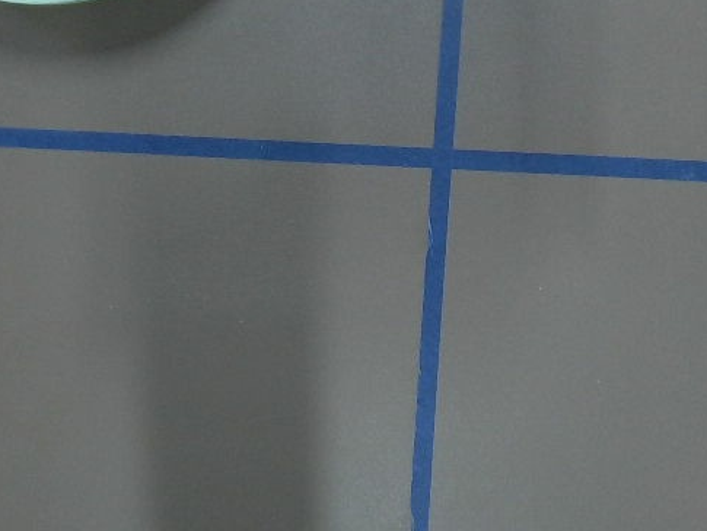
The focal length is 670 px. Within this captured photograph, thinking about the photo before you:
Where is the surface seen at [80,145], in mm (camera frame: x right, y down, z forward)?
(-142, -62, 355)

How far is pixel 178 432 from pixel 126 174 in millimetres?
138

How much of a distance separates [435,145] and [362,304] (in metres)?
0.089

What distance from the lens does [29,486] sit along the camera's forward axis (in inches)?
14.14

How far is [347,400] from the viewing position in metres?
0.349

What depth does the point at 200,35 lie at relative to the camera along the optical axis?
0.351m

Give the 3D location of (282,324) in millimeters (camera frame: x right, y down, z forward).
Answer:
(-37, 31, 350)

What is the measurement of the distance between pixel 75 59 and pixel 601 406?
325mm

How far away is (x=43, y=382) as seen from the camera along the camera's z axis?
358 mm

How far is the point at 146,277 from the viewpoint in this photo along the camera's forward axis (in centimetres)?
35.4

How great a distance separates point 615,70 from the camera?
0.339m

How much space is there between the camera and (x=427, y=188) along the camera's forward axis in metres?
0.345

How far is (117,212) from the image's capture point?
1.163 ft

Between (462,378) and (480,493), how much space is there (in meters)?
0.061

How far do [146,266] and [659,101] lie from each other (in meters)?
0.275

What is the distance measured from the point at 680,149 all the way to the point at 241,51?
22.7 centimetres

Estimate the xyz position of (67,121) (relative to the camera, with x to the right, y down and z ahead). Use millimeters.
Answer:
(-148, -74, 355)

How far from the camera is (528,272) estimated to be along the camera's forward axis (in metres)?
0.343
